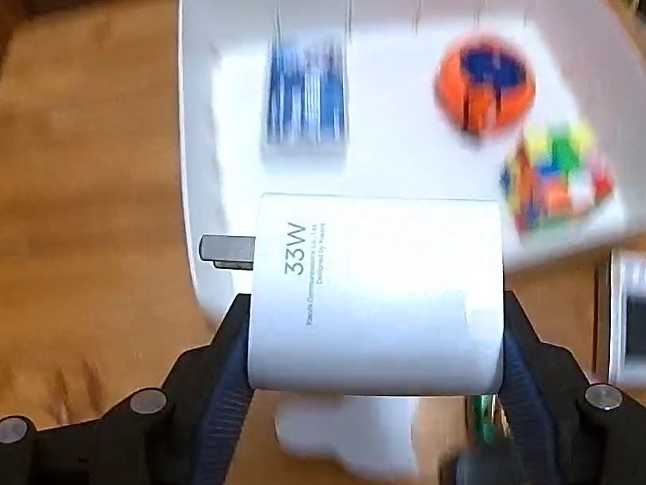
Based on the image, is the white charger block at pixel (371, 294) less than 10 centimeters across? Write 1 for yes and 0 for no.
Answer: 1
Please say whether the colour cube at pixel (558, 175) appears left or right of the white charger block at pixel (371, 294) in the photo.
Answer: right
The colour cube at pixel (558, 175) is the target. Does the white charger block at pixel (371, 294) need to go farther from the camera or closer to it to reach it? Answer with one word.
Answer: farther
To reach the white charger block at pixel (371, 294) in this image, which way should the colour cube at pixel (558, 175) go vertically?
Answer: down
